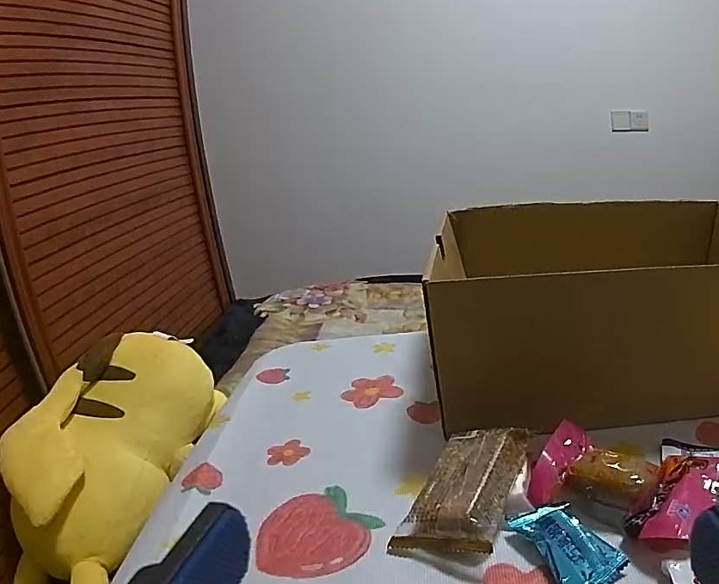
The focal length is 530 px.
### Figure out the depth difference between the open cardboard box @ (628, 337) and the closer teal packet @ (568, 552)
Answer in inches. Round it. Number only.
3

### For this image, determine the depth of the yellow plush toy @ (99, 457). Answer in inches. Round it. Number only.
24

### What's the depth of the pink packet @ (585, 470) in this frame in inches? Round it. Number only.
10

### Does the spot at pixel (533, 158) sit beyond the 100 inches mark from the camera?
no

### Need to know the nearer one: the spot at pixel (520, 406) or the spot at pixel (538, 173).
spot at pixel (520, 406)

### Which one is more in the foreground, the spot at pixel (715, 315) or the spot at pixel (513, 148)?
spot at pixel (715, 315)

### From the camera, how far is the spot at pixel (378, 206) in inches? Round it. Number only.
90

